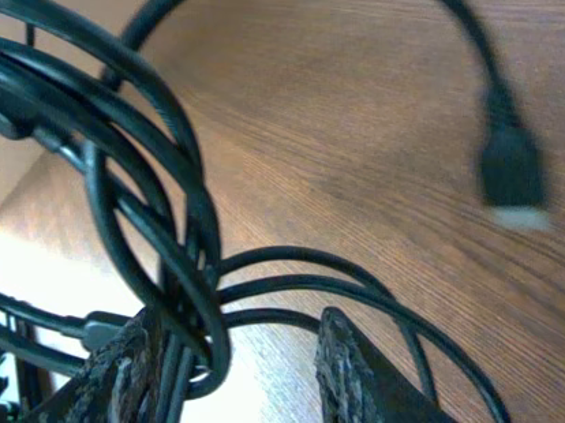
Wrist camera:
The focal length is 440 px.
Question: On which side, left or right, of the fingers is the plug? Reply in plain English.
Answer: Looks like right.

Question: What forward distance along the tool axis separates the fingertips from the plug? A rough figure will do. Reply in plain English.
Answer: Estimated 16 centimetres.

